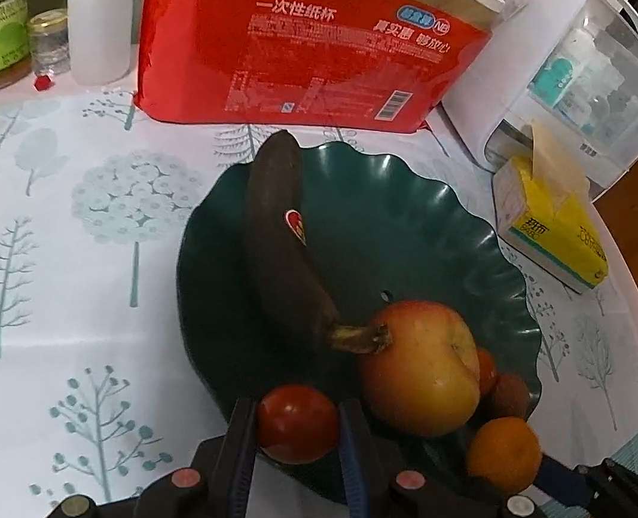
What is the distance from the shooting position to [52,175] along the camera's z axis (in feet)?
0.67

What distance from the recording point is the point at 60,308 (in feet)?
0.52

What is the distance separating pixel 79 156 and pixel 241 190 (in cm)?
13.4

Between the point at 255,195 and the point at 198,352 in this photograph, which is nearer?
the point at 198,352

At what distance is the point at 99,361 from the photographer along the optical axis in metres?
0.15

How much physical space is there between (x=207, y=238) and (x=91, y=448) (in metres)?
0.12

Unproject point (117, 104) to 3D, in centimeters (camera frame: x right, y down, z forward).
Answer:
(-17.0, -14.2, 26.7)

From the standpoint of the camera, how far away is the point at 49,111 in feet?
0.79

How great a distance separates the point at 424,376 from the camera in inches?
5.55

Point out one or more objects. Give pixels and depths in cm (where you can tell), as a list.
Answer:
- dark banana (281, 248): 18.2 cm
- dark green plate (412, 223): 27.4 cm
- white container (592, 68)
- red tomato (296, 424): 10.1 cm

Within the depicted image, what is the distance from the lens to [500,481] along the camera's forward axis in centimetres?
12.9

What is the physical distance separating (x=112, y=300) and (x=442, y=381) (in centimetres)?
16.8

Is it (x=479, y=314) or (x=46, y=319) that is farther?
(x=479, y=314)

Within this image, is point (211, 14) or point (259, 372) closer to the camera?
point (259, 372)

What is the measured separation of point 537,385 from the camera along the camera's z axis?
0.20 meters

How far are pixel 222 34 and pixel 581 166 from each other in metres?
0.39

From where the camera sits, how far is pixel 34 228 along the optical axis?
17.9 centimetres

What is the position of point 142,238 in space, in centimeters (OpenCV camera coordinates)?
(-10.4, -1.5, 20.0)
